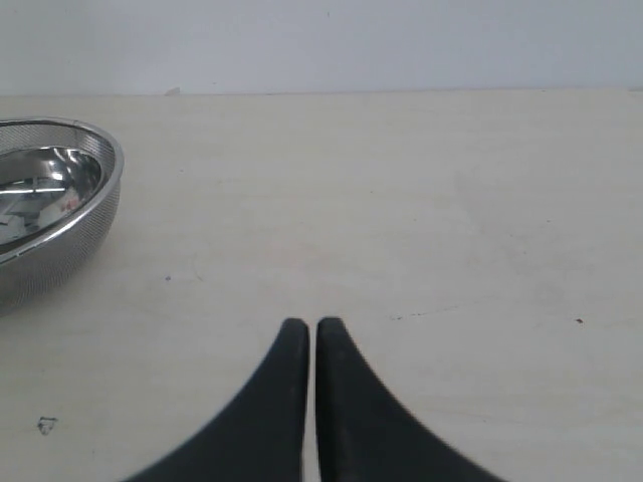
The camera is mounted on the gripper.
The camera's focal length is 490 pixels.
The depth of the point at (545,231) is 41 centimetres.
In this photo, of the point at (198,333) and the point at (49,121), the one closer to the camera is the point at (198,333).
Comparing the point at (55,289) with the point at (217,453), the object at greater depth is the point at (55,289).
